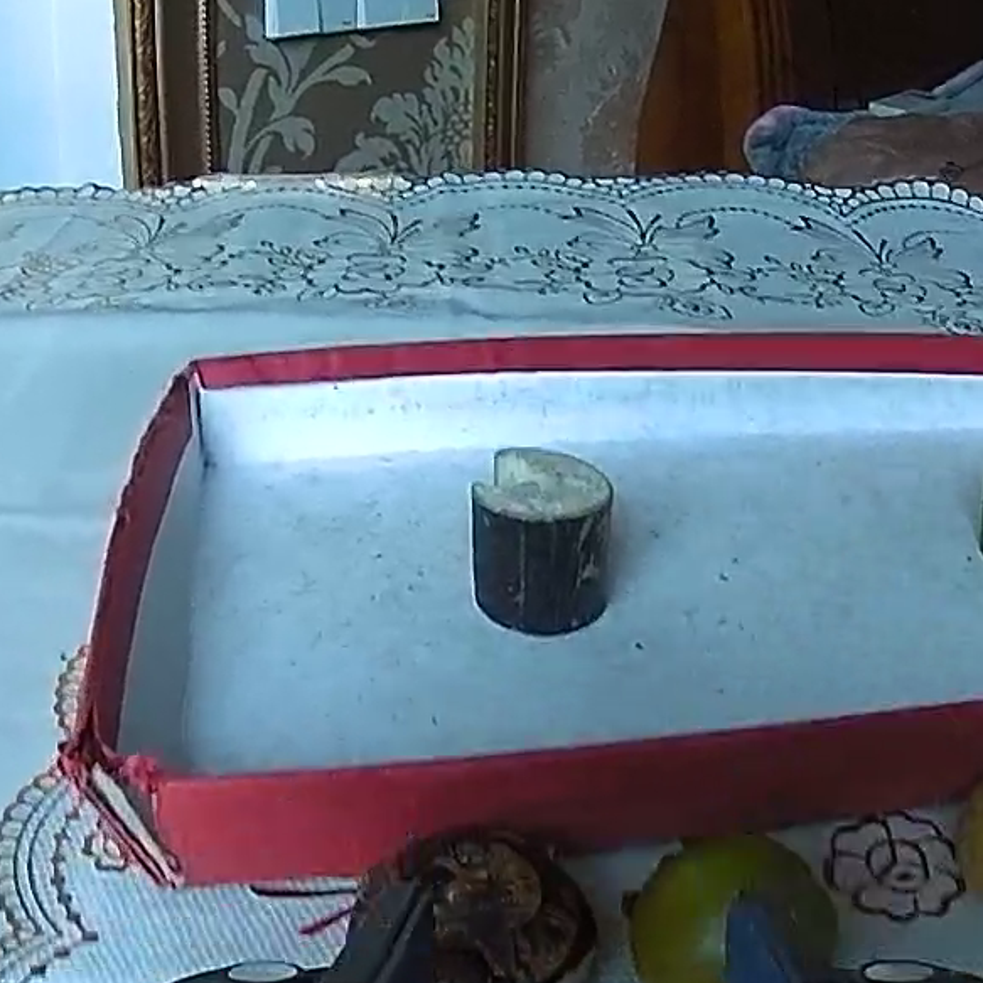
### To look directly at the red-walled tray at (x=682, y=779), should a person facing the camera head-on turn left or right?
left

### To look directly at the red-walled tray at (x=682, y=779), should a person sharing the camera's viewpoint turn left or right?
right

